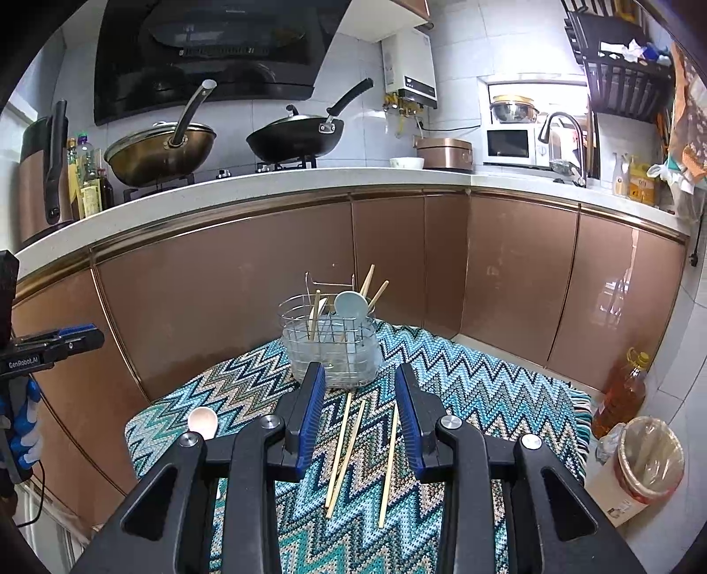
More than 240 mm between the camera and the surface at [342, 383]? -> yes
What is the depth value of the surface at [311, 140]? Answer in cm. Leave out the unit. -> 68.3
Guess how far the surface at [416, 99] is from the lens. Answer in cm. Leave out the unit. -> 119.7
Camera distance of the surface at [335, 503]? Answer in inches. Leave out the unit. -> 9.4
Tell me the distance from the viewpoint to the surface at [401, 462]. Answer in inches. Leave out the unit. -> 11.4
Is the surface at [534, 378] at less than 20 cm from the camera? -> no
